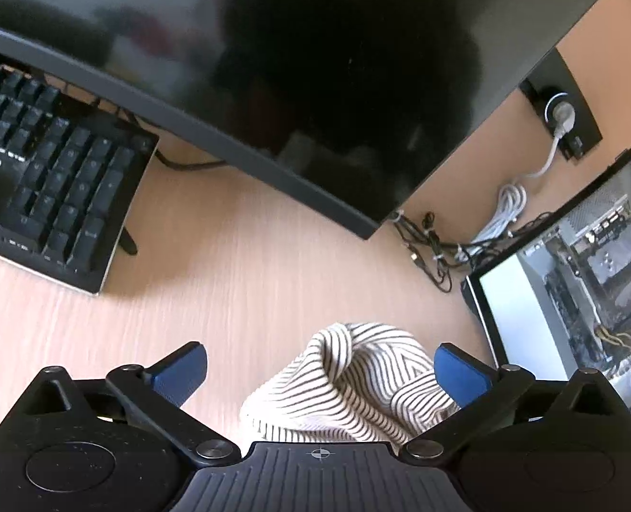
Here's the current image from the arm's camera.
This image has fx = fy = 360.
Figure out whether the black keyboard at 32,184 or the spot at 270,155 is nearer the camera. black keyboard at 32,184
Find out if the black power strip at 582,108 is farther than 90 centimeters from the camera No.
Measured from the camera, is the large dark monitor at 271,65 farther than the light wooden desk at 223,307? No.
